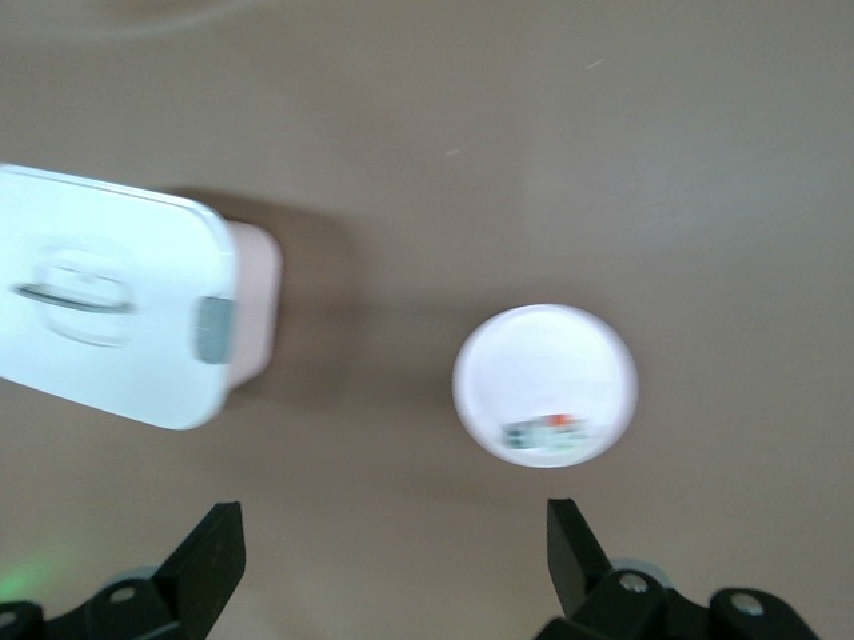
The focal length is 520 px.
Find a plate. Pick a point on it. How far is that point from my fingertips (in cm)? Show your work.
Where the fingertips would meet: pixel (396, 510), depth ≈ 16.4 cm
Plate: pixel (541, 351), depth ≈ 57.0 cm
Ahead = object depth − fingertip depth = 57.0 − 16.4 = 40.6 cm
Right of the fingertips ≈ 13.3 cm
Down from the fingertips ≈ -2.8 cm
Distance = √(ahead² + right² + down²) = √(40.6² + 13.3² + (-2.8)²) = 42.8 cm
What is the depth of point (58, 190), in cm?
51.8
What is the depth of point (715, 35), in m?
0.493
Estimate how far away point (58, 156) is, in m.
0.700
